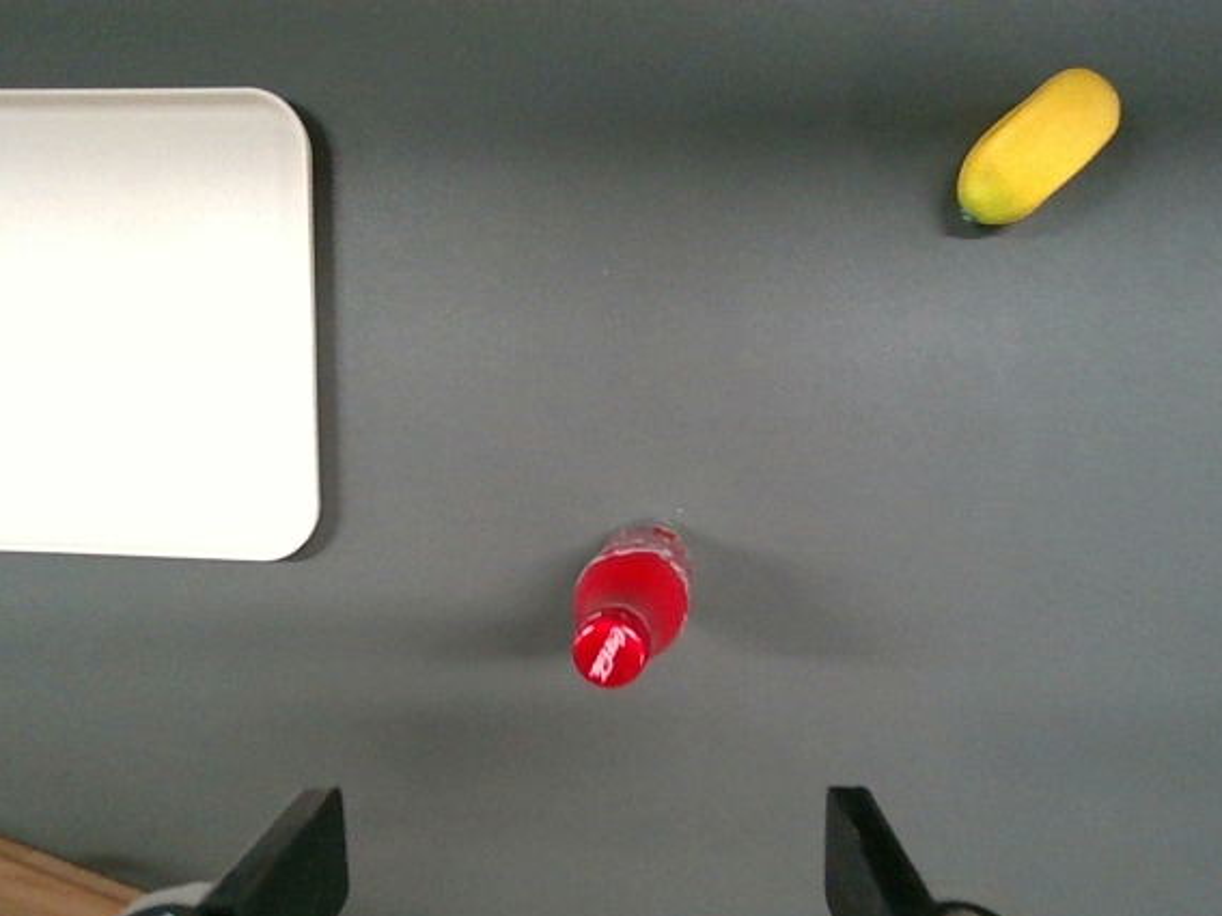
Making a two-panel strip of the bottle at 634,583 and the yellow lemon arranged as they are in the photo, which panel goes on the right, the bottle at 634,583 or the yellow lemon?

the yellow lemon

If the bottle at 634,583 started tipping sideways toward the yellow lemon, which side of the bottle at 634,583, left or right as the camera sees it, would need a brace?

right

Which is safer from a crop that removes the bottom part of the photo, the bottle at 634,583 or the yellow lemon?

the yellow lemon

